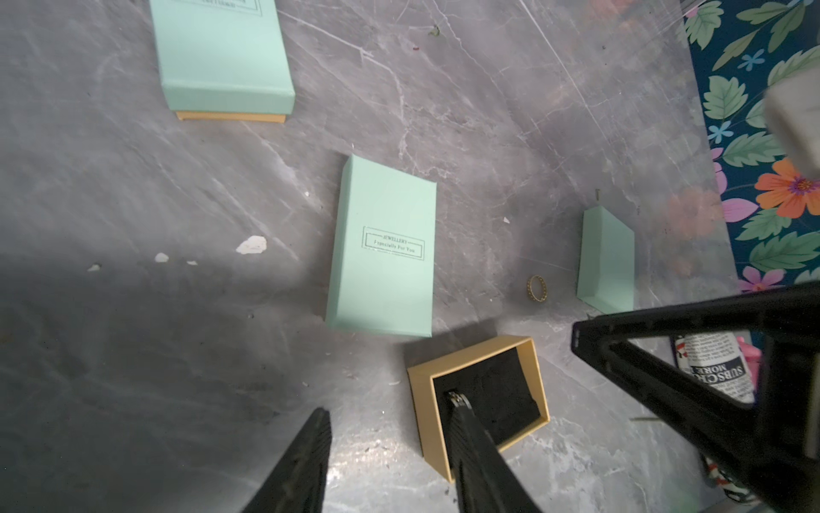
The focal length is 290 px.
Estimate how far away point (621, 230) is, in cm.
26.0
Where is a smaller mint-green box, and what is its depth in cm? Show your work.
Position in the image: (380, 294)
Edge pixels: (377, 332), (395, 169)
Size in the image = sqrt((395 - 377)^2 + (332 - 169)^2) = 164 px
Real size ≈ 7.7 cm
Depth = focal length * real size / size in the image = 290 * 7.7 / 164 = 13.6 cm
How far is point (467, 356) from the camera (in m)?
0.16
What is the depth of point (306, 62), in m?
0.17
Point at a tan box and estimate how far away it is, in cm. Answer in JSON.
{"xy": [471, 355], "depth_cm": 16.5}
